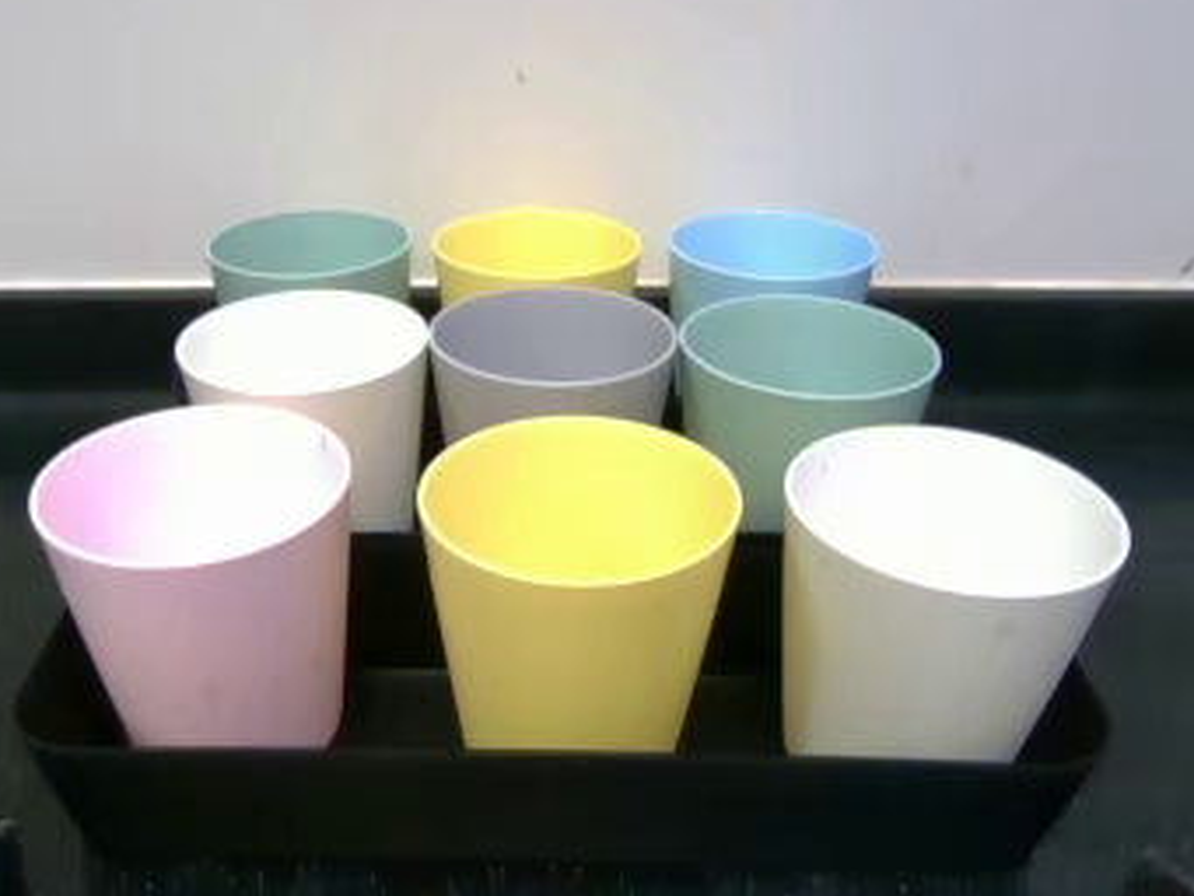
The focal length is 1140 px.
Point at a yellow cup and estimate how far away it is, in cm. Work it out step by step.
Position in the image: (582, 509)
Edge pixels: (574, 745), (581, 416)
Span in the image = √((581 − 574)² + (745 − 416)²) = 329 px
True span ≈ 8.8 cm
Distance = focal length × true span ÷ span in the image = 1140 × 8.8 ÷ 329 = 30.5 cm
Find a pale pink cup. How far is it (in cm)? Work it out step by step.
Position in the image: (187, 509)
Edge pixels: (189, 407), (189, 743)
Span in the image = 743 − 407 = 336 px
True span ≈ 8.6 cm
Distance = focal length × true span ÷ span in the image = 1140 × 8.6 ÷ 336 = 29.2 cm
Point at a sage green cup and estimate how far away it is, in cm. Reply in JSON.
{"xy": [856, 362], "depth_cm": 37.8}
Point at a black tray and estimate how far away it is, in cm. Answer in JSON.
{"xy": [397, 796], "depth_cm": 27.5}
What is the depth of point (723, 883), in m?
0.286
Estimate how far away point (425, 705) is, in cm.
34.3
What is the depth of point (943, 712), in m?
0.266
